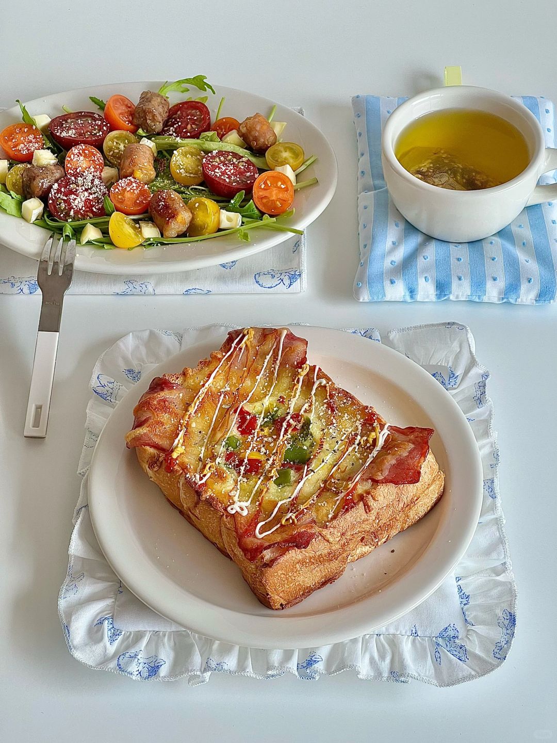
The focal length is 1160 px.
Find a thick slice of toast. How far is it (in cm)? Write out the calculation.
Position in the image: (281, 464)
Edge pixels: (148, 390), (404, 528)
Apparent size = sqrt((404 - 148)**2 + (528 - 390)**2) = 291 px
Real size ~ 16.2 cm
Distance from the camera = focal length * real size / apparent size = 1160 * 16.2 / 291 = 64.6 cm
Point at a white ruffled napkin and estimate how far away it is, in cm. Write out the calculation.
Position in the image: (386, 653)
Edge pixels: (70, 564), (504, 549)
Apparent size = sqrt((504 - 70)**2 + (564 - 549)**2) = 434 px
Real size ~ 23.6 cm
Distance from the camera = focal length * real size / apparent size = 1160 * 23.6 / 434 = 63.1 cm
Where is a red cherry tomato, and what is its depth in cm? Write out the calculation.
Position in the image: (79, 129)
Edge pixels: (50, 130), (109, 128)
Apparent size = sqrt((109 - 50)**2 + (130 - 128)**2) = 59 px
Real size ~ 4.4 cm
Distance from the camera = focal length * real size / apparent size = 1160 * 4.4 / 59 = 86.5 cm
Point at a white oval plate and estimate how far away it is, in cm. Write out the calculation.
Position in the image: (219, 582)
Edge pixels: (110, 564), (478, 466)
Apparent size = sqrt((478 - 110)**2 + (564 - 466)**2) = 381 px
Real size ~ 21.0 cm
Distance from the camera = focal length * real size / apparent size = 1160 * 21.0 / 381 = 63.9 cm
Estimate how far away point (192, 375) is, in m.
0.678
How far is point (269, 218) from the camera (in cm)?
79.9
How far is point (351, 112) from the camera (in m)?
0.941
